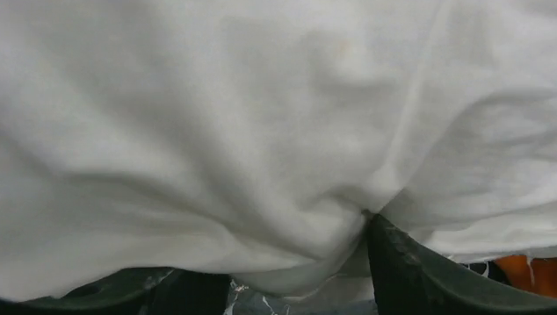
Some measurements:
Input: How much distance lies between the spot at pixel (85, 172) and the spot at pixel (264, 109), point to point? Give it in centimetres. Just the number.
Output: 5.1
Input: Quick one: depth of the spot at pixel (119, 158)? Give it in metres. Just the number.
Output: 0.105
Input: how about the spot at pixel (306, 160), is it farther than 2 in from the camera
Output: yep
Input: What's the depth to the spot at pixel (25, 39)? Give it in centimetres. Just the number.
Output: 10.4
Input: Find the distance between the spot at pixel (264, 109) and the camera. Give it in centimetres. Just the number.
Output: 11.0
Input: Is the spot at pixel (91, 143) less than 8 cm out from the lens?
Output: nope
